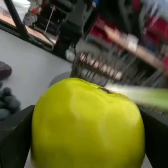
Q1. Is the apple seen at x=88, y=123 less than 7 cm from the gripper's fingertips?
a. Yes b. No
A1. a

